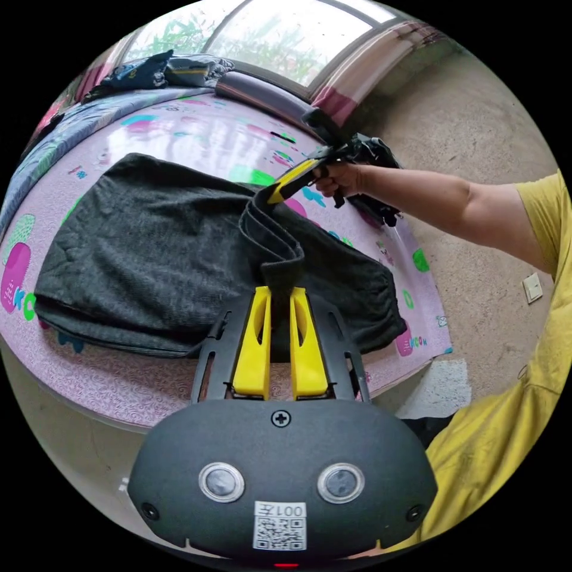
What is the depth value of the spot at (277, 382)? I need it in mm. 189 millimetres from the camera.
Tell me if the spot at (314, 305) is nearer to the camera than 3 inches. no
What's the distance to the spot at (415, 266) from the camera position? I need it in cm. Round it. Somewhere near 72 centimetres.
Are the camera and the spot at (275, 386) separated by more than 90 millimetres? yes
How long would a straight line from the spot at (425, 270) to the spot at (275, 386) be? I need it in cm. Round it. Roughly 88 centimetres.
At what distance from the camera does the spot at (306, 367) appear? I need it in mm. Its depth is about 71 millimetres.
